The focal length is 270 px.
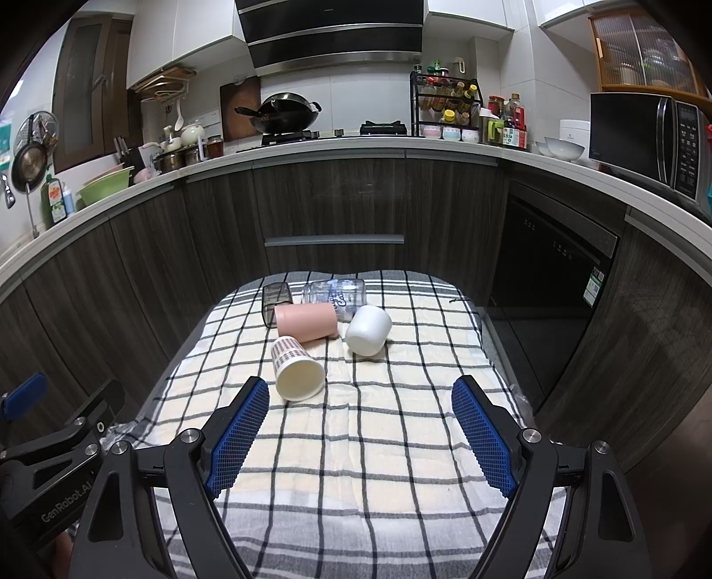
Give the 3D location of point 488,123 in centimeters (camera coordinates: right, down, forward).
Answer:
(55.0, -78.0, 87.6)

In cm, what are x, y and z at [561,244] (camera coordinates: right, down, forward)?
(52.8, -16.3, 56.1)

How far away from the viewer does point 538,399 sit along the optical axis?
2.188ft

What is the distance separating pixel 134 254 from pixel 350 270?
0.892 metres

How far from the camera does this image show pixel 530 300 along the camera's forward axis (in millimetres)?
767

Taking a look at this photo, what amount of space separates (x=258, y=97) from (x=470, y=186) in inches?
50.12

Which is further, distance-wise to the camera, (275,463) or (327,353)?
(327,353)

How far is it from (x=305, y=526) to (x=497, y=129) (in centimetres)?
130.7

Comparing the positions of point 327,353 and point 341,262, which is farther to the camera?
point 341,262

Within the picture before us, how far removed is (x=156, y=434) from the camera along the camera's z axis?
0.996ft

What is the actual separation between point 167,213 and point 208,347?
2.647ft

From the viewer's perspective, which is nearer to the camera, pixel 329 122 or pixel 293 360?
pixel 293 360

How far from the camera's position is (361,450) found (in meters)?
0.312

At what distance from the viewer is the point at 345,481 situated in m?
0.276

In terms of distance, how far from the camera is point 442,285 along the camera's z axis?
24.93 inches

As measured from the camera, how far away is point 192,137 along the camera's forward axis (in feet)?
3.744

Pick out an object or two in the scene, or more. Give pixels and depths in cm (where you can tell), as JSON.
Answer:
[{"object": "patterned paper cup", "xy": [296, 368], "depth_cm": 35.9}, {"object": "pink cup", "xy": [307, 322], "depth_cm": 46.0}, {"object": "white cup", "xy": [368, 331], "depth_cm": 42.7}, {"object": "dark clear cup", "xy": [276, 299]}, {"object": "clear printed glass", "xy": [336, 294]}]

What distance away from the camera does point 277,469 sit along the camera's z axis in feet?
0.940
